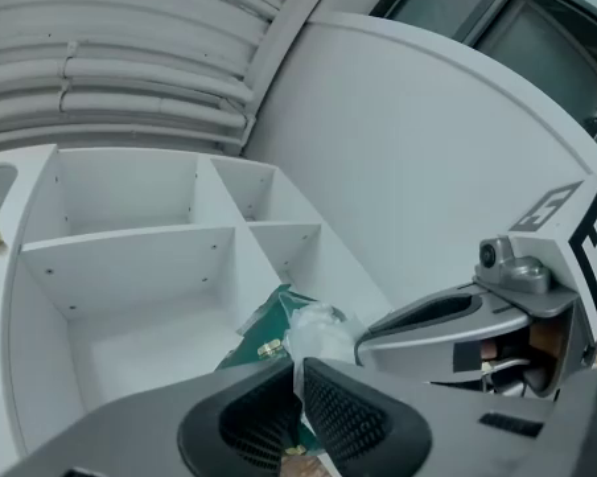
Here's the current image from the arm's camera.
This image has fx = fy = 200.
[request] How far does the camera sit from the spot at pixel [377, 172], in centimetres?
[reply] 80.1
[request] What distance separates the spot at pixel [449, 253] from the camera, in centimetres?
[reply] 62.0
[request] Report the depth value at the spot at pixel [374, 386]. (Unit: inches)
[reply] 2.5
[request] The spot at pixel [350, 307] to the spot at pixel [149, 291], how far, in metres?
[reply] 0.525
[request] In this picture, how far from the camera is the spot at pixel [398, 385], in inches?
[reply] 2.4
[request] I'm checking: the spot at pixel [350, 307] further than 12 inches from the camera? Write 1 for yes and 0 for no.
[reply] 1
